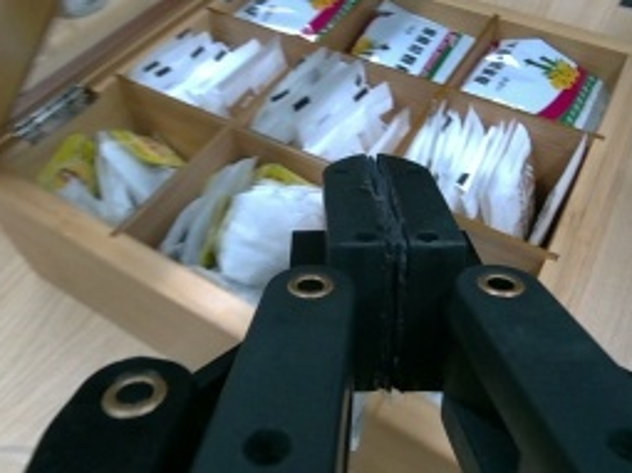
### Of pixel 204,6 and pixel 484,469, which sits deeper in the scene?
pixel 204,6

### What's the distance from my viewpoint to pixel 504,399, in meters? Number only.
0.064

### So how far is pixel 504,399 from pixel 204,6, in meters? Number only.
0.285

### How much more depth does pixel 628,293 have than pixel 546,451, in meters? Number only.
0.203

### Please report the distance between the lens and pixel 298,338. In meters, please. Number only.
0.068

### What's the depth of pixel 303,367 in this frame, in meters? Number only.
0.063

